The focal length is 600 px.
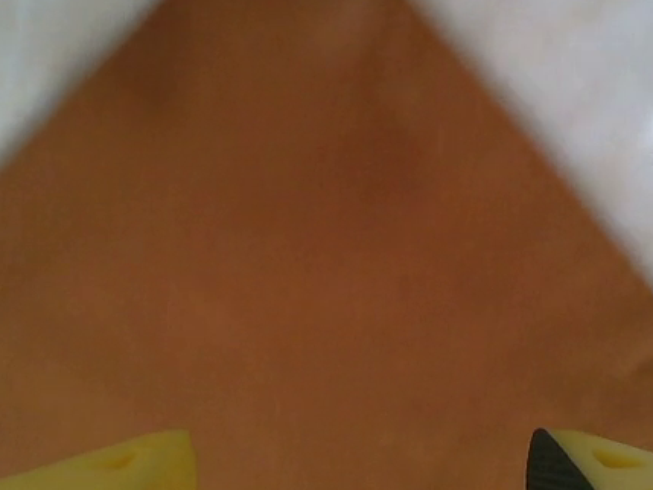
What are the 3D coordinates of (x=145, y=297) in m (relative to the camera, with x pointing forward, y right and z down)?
(0.158, -0.047, 0.014)

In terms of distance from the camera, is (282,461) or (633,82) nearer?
(633,82)

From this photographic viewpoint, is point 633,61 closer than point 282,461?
Yes

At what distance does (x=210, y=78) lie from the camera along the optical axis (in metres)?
0.140

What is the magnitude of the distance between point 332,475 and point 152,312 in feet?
0.231

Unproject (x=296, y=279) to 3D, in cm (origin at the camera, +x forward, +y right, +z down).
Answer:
(15.7, -0.8, 0.9)

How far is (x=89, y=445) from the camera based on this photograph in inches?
6.81

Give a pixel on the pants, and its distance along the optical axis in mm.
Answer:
(302, 257), 154 mm

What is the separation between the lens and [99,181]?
0.148 meters

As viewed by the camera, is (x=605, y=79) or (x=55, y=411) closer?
(x=605, y=79)

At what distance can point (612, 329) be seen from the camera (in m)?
0.162

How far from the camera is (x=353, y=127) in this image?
144 millimetres

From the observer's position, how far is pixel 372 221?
0.151 meters

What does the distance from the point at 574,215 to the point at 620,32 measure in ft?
0.150

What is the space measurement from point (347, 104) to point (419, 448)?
100mm

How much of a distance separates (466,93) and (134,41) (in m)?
0.078

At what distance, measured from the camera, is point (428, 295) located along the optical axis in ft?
0.519

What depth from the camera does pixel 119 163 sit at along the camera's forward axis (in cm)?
14.7
